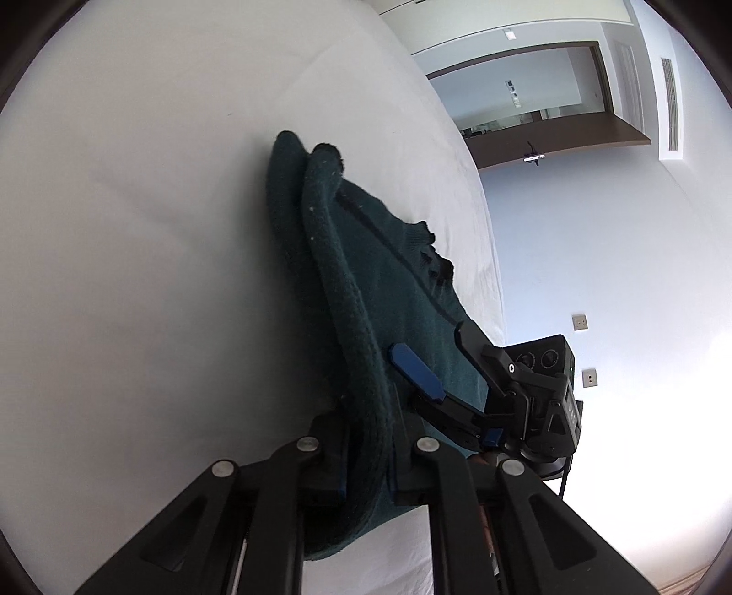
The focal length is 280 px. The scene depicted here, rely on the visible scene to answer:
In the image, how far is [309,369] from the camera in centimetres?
16.8

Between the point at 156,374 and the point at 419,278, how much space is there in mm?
248

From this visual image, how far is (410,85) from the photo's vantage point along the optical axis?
0.565m

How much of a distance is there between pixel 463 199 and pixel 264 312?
682 millimetres

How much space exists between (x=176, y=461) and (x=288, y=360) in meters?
0.086

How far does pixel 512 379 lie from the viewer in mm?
172

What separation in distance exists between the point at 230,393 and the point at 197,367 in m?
0.022

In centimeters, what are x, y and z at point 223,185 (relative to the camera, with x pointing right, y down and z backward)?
(-7.8, -7.1, -13.1)

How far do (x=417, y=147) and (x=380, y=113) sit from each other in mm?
132

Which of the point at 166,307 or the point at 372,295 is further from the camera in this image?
the point at 372,295

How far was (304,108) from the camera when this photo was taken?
198 mm

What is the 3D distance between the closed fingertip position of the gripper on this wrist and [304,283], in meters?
0.057

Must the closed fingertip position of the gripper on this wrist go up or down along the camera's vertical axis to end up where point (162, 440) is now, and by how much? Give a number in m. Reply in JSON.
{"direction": "down", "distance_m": 0.021}

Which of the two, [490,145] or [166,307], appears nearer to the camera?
[166,307]

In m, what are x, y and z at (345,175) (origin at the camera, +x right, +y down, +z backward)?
(-0.016, -0.125, -0.233)

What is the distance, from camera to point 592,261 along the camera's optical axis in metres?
1.241

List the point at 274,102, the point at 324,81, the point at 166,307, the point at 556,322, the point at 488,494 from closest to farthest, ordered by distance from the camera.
the point at 488,494 < the point at 166,307 < the point at 274,102 < the point at 324,81 < the point at 556,322

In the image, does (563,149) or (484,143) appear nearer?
(563,149)

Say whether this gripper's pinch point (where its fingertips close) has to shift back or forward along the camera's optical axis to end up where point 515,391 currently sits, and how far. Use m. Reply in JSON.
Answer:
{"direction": "forward", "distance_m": 0.044}

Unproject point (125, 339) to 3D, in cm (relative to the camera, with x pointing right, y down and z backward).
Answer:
(-9.8, 1.1, -8.3)

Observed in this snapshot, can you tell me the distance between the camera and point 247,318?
0.138 metres

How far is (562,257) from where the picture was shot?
1.381 metres

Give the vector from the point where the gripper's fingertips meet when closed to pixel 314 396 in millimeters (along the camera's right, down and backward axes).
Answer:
(-30, 18, -36)

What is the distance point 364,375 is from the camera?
112 millimetres

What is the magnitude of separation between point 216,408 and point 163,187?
0.111 m

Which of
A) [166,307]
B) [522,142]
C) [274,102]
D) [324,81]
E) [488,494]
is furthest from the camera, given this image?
[522,142]

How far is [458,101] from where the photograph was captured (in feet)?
7.400
